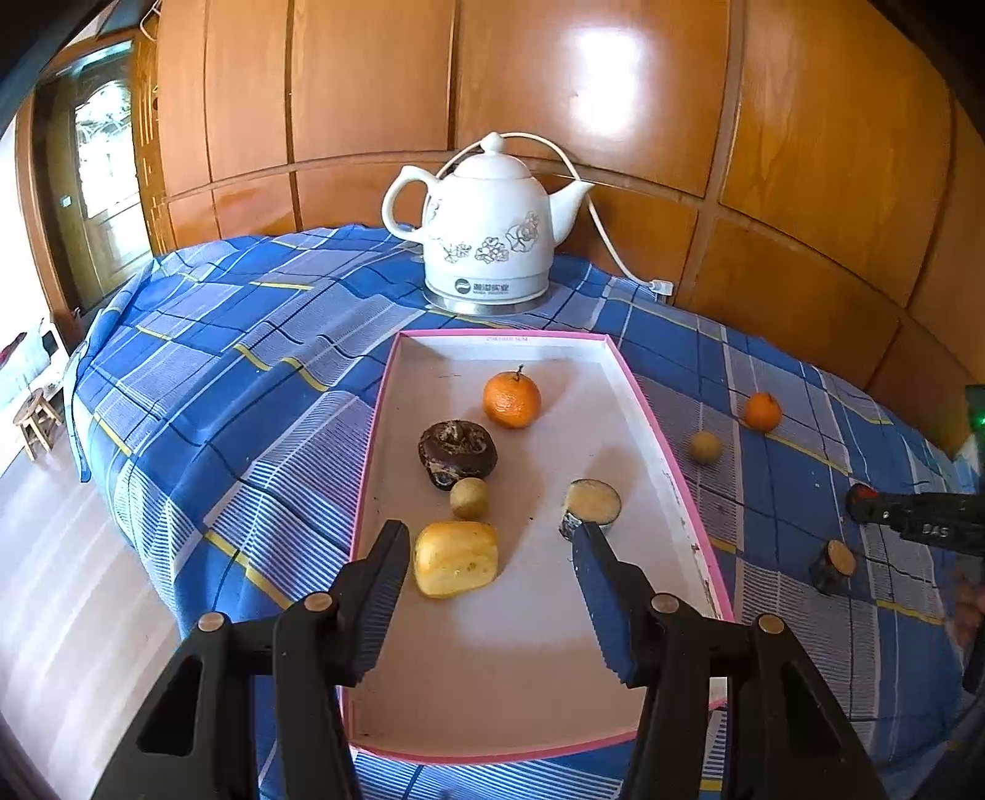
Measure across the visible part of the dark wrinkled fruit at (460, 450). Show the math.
Real span ≈ 4.5 cm
Edges: (423, 464), (491, 439)
Span in pixels = √((491 − 423)² + (464 − 439)²) = 72 px
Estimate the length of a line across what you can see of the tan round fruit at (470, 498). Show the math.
Real span ≈ 2.1 cm
Edges: (449, 498), (487, 498)
Span in pixels = 487 − 449 = 38 px
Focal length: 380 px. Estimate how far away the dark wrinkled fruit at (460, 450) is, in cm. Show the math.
Depth = focal length × real span ÷ span in pixels = 380 × 4.5 ÷ 72 = 23.8 cm
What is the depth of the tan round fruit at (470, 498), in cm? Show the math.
Depth = focal length × real span ÷ span in pixels = 380 × 2.1 ÷ 38 = 21.0 cm
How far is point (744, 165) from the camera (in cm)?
31.6
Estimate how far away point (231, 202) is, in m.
0.67
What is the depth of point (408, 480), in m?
0.24
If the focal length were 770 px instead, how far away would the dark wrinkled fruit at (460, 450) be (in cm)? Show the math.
Depth = focal length × real span ÷ span in pixels = 770 × 4.5 ÷ 72 = 48.1 cm
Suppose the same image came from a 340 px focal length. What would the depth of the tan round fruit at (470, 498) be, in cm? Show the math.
Depth = focal length × real span ÷ span in pixels = 340 × 2.1 ÷ 38 = 18.8 cm
